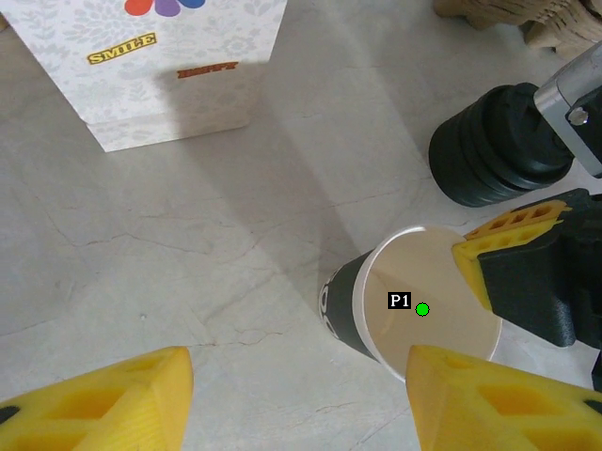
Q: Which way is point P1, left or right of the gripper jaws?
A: Right for point P1.
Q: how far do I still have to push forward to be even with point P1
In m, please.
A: Roughly 0.142 m.
